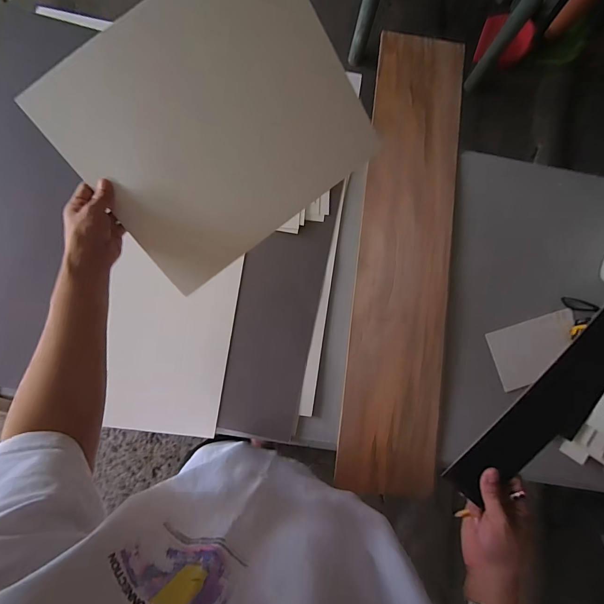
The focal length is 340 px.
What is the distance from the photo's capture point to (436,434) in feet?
2.287

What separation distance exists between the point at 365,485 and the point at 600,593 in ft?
4.439

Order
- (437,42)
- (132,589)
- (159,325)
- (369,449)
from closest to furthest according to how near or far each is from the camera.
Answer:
(132,589) → (159,325) → (369,449) → (437,42)

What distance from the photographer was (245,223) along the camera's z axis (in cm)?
60.3

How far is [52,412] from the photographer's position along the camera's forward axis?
350 mm

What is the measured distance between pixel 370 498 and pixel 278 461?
91.3 centimetres

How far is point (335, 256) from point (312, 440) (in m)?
0.381

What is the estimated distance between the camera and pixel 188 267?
603 millimetres

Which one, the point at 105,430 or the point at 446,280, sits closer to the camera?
the point at 446,280

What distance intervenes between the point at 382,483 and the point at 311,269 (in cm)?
45.4

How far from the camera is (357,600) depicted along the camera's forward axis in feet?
1.033

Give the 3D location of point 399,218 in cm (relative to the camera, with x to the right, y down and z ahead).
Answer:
(21.4, -18.2, 73.6)

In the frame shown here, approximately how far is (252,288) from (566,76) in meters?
1.838

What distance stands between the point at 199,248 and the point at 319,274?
9.90 inches

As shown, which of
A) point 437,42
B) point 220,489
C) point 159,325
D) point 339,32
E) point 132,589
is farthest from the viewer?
point 339,32

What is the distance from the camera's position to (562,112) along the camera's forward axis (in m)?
1.592

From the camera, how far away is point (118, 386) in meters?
0.524

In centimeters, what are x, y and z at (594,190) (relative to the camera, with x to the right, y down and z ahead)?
(66.0, -25.2, 75.9)

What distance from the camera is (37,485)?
0.271 meters

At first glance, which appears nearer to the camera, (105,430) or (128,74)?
(128,74)

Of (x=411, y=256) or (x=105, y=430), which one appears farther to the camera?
(x=105, y=430)

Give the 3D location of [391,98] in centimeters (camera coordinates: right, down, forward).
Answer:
(20.3, -46.1, 76.6)

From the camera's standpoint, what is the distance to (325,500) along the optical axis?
0.529 meters
